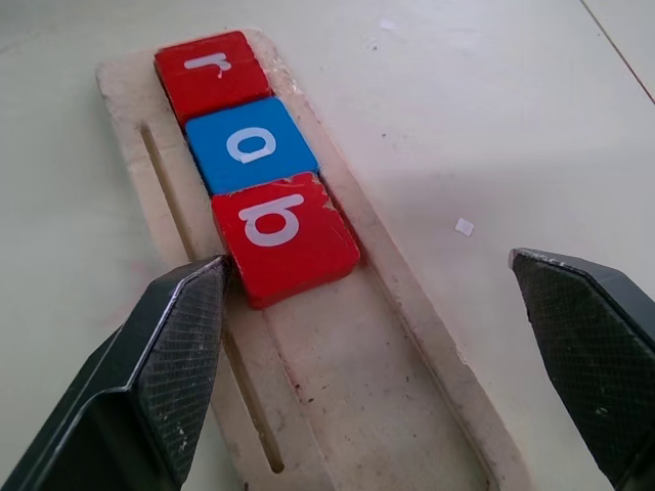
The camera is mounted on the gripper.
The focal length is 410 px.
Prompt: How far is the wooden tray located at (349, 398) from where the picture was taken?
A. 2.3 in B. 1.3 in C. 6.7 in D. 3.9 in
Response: D

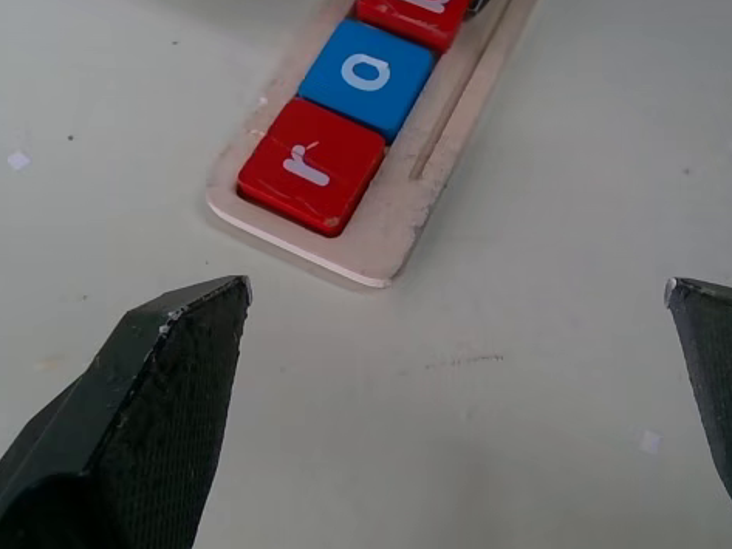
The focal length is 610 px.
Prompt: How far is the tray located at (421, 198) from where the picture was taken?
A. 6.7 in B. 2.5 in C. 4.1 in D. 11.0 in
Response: A

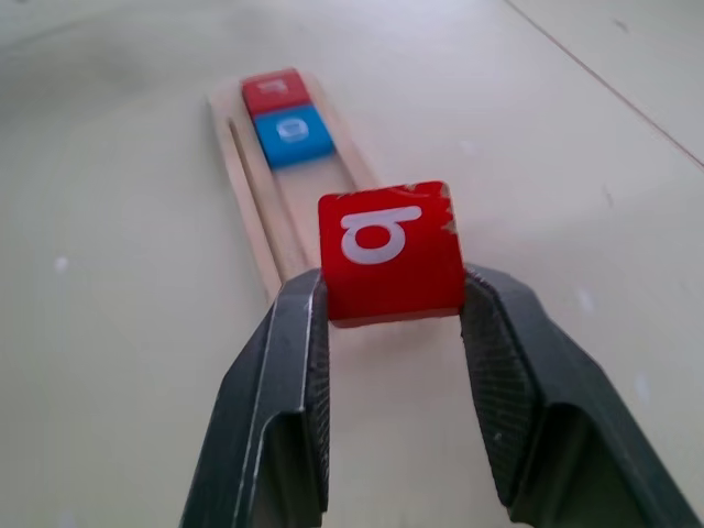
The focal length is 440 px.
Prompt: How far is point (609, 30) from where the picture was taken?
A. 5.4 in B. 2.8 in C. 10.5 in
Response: C

